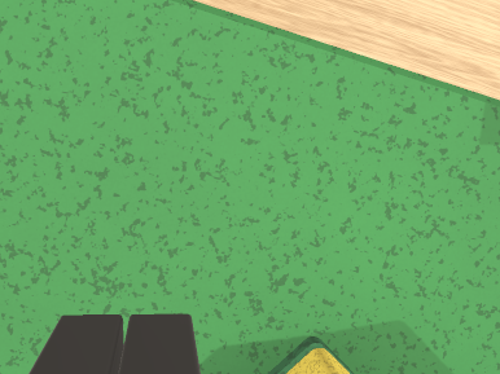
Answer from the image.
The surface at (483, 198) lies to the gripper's right.
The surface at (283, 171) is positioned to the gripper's right.
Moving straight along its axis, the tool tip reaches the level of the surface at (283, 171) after 10 centimeters.
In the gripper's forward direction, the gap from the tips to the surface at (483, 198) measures 11 centimeters.
